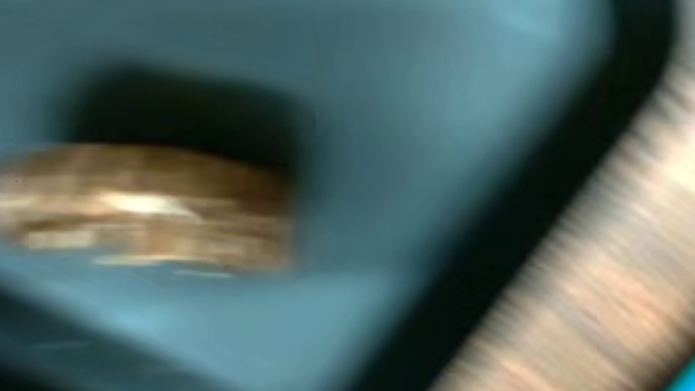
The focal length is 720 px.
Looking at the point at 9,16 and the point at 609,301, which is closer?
the point at 9,16

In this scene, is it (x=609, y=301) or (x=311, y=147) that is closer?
(x=311, y=147)

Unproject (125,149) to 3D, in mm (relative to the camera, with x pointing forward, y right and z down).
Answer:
(170, -48, -10)

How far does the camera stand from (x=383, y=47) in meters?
0.183

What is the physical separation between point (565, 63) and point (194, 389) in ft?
0.450

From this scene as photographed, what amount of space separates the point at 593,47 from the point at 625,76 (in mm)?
12

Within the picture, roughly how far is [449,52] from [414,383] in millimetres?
98

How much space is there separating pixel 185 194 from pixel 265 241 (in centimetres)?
2.3

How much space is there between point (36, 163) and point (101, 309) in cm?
4.7

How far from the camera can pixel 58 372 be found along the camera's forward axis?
20.6 centimetres

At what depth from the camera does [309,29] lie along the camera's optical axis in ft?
0.594

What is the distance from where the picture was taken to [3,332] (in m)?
0.201

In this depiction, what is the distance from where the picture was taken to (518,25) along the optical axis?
0.183 meters

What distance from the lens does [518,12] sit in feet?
0.598

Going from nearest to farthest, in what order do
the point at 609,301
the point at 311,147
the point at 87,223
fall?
the point at 87,223 < the point at 311,147 < the point at 609,301

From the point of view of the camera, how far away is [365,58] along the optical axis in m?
0.184

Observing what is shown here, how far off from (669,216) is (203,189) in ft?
0.432

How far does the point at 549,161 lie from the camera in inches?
7.68

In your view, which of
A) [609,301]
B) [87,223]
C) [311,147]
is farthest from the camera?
[609,301]

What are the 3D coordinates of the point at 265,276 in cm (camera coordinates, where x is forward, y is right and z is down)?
(20.1, -2.2, 2.2)

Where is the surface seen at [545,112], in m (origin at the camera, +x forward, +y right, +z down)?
(0.191, 0.053, -0.023)

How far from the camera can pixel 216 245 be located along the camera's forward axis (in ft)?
0.576

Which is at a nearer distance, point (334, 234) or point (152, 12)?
point (152, 12)
